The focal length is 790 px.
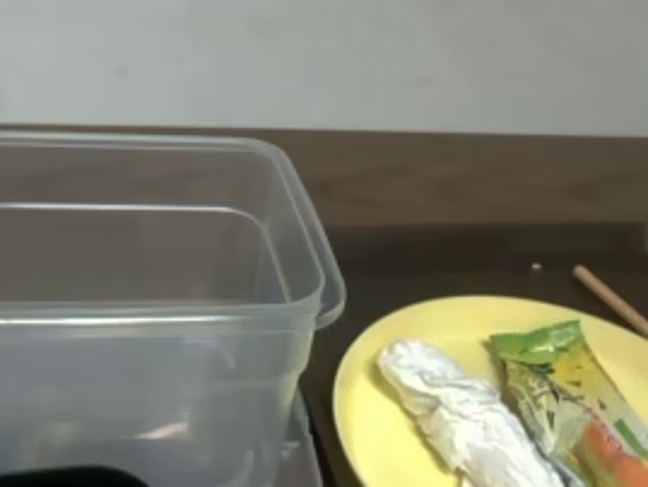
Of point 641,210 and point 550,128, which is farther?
point 550,128

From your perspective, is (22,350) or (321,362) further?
(321,362)

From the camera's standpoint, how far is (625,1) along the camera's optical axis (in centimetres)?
63.5

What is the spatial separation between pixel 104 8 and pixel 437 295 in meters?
0.306

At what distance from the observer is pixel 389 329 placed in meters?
0.378

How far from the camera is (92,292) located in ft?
1.195

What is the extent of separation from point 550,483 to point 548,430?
0.134 ft

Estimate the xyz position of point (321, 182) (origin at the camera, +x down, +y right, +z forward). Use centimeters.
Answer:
(-4.2, -0.3, 54.9)

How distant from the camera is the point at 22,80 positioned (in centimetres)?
55.0

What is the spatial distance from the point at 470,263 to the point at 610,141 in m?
0.287

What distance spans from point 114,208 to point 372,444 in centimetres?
15.0

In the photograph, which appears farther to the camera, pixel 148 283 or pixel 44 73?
pixel 44 73

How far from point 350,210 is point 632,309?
0.584ft

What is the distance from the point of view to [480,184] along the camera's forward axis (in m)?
0.579

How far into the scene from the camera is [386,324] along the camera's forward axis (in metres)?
0.376

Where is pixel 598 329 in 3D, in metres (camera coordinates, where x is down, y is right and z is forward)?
(0.043, 0.136, 0.401)

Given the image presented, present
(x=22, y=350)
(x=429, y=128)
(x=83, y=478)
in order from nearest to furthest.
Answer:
(x=22, y=350)
(x=83, y=478)
(x=429, y=128)

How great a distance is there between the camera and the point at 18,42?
21.11 inches

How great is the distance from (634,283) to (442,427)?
8.46 inches

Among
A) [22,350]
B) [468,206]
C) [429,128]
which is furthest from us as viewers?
[429,128]

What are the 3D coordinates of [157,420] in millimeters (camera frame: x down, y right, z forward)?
(59, -55, 254)

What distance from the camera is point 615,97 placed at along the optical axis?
2.223 ft

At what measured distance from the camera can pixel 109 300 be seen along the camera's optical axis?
36.8cm
